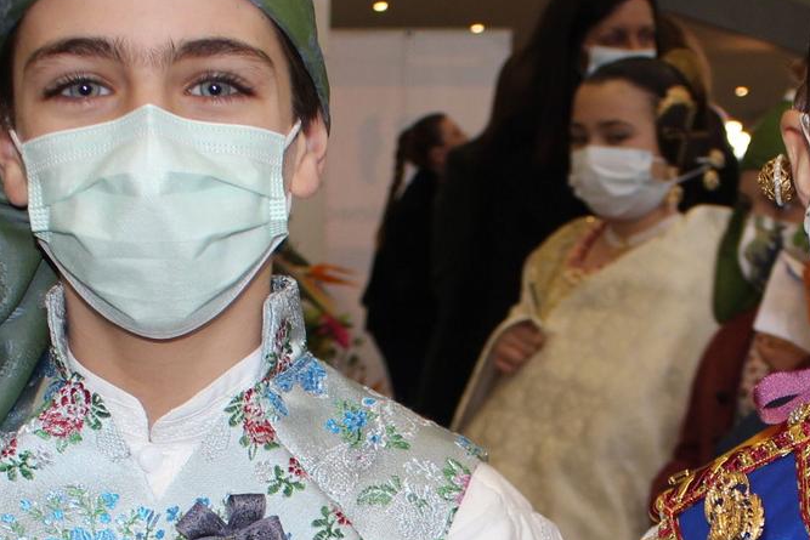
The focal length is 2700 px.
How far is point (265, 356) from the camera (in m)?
1.321
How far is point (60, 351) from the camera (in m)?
1.322
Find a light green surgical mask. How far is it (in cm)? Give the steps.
Location: (158, 214)
Edges: (27, 209), (287, 216)
Apparent size = sqrt((287 - 27)**2 + (216 - 209)**2) = 260 px
Actual size ~ 12.2 cm
Distance from the camera = focal length * actual size / apparent size = 2700 * 12.2 / 260 = 126.7 cm
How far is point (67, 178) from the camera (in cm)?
126.5
